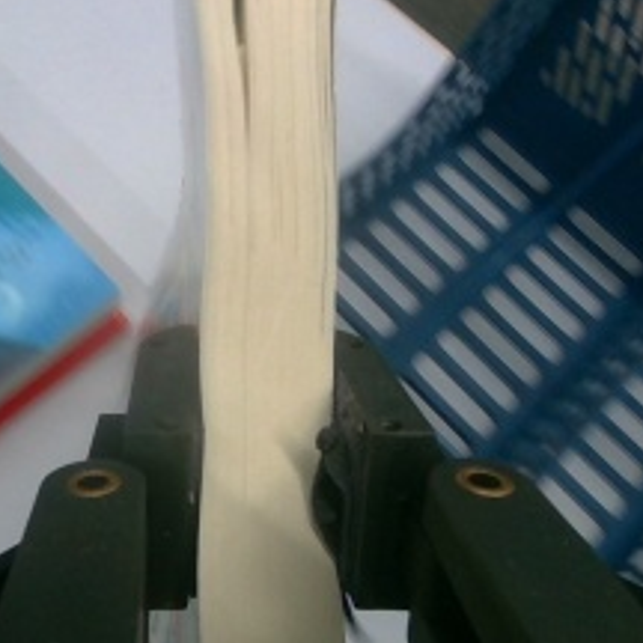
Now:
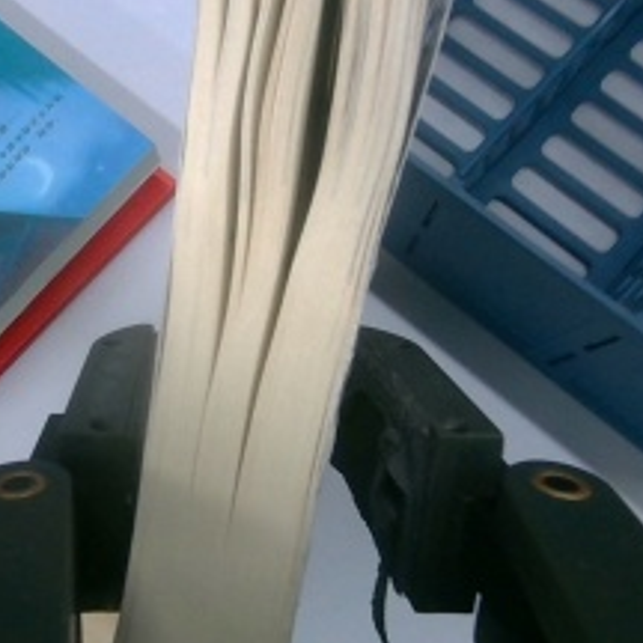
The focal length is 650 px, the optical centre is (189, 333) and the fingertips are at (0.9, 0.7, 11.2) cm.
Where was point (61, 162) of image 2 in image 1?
[30, 292]
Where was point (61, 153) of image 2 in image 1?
[31, 284]
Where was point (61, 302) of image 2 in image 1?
[6, 423]
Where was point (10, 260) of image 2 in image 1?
out of view
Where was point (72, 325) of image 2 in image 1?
[13, 446]
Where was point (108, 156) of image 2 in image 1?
[75, 293]
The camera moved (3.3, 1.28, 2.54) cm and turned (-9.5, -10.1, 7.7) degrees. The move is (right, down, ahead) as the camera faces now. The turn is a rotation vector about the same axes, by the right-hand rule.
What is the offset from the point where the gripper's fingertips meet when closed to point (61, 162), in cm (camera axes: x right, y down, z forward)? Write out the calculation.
Match in image 1: (30, 292)
Lens distortion: small
With the camera's turn undone = (30, 292) rotated by (9.5, 10.1, -7.7) degrees = (134, 199)
Parallax in x = 134 − 61 = 73 px
Pixels from centre = 134 − 189 = -55 px
Depth = (focal length × move right − pixels from centre × move ahead) / parallax = (650 × 3.3 − (-55) × 2.54) / 73 = (2145 − (-139.7)) / 73 = 2284.7 / 73 = 31.3 cm
Right of the camera = (x − centre x) × depth / focal length = (61 − 189) × 31.3 / 650 = -6.2 cm
Down from the camera = (y − centre y) × depth / focal length = (162 − 333) × 31.3 / 650 = -8.2 cm
Offset = (right, down, depth) − fingertips = (-6.2, -8.2, 31.3) − (0.9, 0.7, 11.2) = (-7.1, -8.9, 20.1) cm
Between the fingers? no
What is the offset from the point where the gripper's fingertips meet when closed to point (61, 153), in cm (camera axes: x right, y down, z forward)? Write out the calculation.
Match in image 1: (31, 284)
Lens distortion: small
With the camera's turn undone = (31, 284) rotated by (9.5, 10.1, -7.7) degrees = (134, 190)
Parallax in x = 134 − 61 = 73 px
Pixels from centre = 134 − 189 = -55 px
Depth = (focal length × move right − pixels from centre × move ahead) / parallax = (650 × 3.3 − (-55) × 2.54) / 73 = (2145 − (-139.7)) / 73 = 2284.7 / 73 = 31.3 cm
Right of the camera = (x − centre x) × depth / focal length = (61 − 189) × 31.3 / 650 = -6.2 cm
Down from the camera = (y − centre y) × depth / focal length = (153 − 333) × 31.3 / 650 = -8.7 cm
Offset = (right, down, depth) − fingertips = (-6.2, -8.7, 31.3) − (0.9, 0.7, 11.2) = (-7.1, -9.4, 20.1) cm
Between the fingers? no
